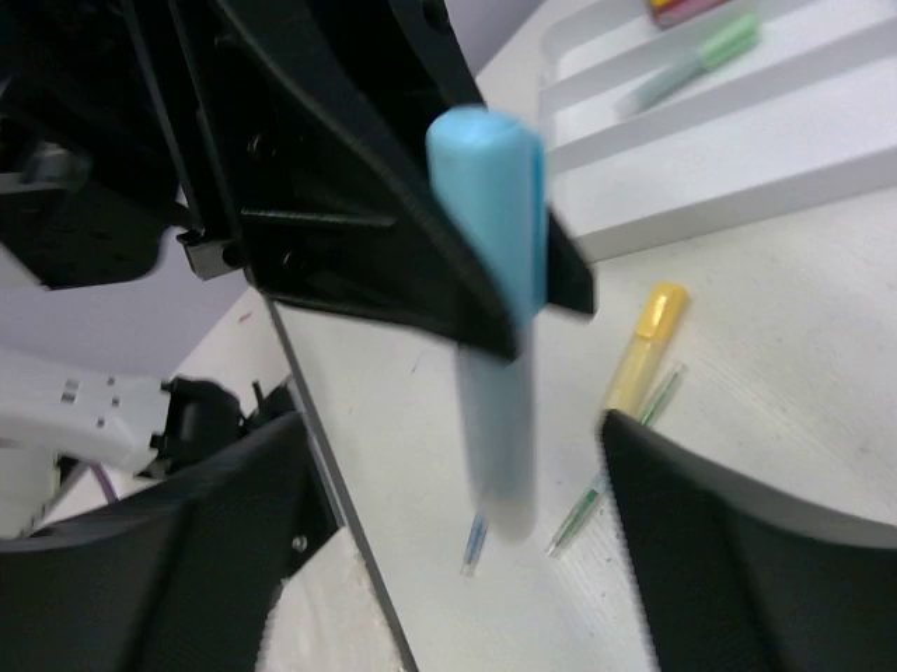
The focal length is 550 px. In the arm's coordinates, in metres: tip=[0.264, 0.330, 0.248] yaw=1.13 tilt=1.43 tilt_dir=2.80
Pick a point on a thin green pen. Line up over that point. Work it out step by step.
Thin green pen: pixel (580, 511)
Where the gripper would land: (690, 541)
Error right in the image ≈ -0.065 m
Error up in the image ≈ 0.026 m
Image right, in the arm's axes = (cos(yaw), sin(yaw)) = (cos(1.13), sin(1.13)) = (0.427, 0.904)
Image up, in the arm's axes = (-sin(yaw), cos(yaw)) = (-0.904, 0.427)
Move = error right · image right + error up · image up = -0.065 · (0.427, 0.904) + 0.026 · (-0.904, 0.427) = (-0.051, -0.048) m
New position = tip + move = (0.264, 0.330) + (-0.051, -0.048) = (0.213, 0.282) m
Distance to move = √((-0.051)² + (-0.048)²) = 0.070 m
Lined up before moving (within 0.02 m)? 0.070 ≥ 0.02, so no
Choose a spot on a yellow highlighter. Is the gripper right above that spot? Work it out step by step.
Yellow highlighter: pixel (667, 301)
Where the gripper would land: (690, 541)
Error right in the image ≈ 0.020 m (measured in the arm's xy plane; from this camera angle, the point appears left of the landing spot)
Error up in the image ≈ 0.151 m
Image right, in the arm's axes = (cos(yaw), sin(yaw)) = (cos(1.13), sin(1.13)) = (0.427, 0.904)
Image up, in the arm's axes = (-sin(yaw), cos(yaw)) = (-0.904, 0.427)
Move = error right · image right + error up · image up = 0.020 · (0.427, 0.904) + 0.151 · (-0.904, 0.427) = (-0.128, 0.083) m
New position = tip + move = (0.264, 0.330) + (-0.128, 0.083) = (0.136, 0.413) m
Distance to move = √((-0.128)² + 0.083²) = 0.153 m
Lined up (within 0.02 m)? 0.153 ≥ 0.02, so no
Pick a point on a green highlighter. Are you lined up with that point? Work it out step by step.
Green highlighter: pixel (739, 35)
Where the gripper would land: (690, 541)
Error right in the image ≈ 0.116 m
Error up in the image ≈ 0.357 m
Image right, in the arm's axes = (cos(yaw), sin(yaw)) = (cos(1.13), sin(1.13)) = (0.427, 0.904)
Image up, in the arm's axes = (-sin(yaw), cos(yaw)) = (-0.904, 0.427)
Move = error right · image right + error up · image up = 0.116 · (0.427, 0.904) + 0.357 · (-0.904, 0.427) = (-0.273, 0.257) m
New position = tip + move = (0.264, 0.330) + (-0.273, 0.257) = (-0.009, 0.587) m
Distance to move = √((-0.273)² + 0.257²) = 0.375 m
Lined up (within 0.02 m)? 0.375 ≥ 0.02, so no
